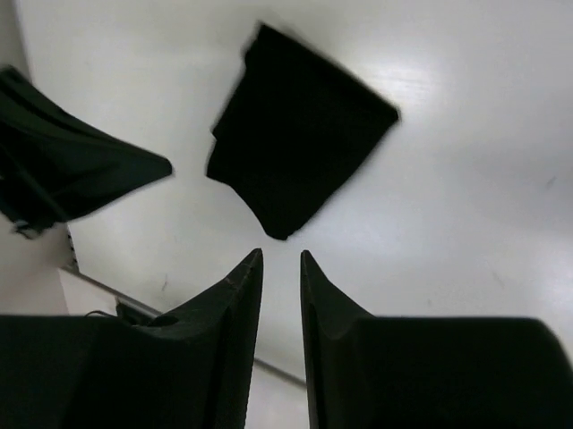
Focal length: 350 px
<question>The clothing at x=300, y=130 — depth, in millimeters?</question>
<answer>364 millimeters</answer>
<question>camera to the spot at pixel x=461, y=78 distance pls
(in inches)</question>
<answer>11.4 inches</answer>
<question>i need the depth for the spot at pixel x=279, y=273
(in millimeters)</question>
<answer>460 millimeters</answer>
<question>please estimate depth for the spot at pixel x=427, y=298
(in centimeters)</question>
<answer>37.1 centimeters</answer>
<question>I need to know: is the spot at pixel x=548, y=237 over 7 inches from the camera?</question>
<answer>yes</answer>
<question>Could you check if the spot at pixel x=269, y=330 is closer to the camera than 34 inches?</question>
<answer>yes</answer>
